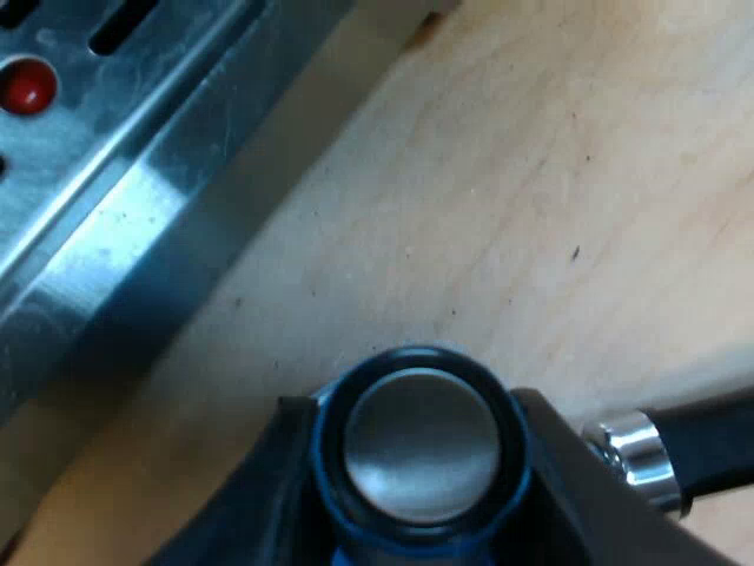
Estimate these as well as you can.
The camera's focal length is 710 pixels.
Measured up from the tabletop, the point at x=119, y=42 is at 4.6cm.
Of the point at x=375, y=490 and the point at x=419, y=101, the point at x=375, y=490 is higher.
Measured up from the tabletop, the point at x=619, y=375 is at 0.0cm.
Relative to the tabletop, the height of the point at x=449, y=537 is 7.1cm.
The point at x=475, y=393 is 6.4cm above the tabletop.
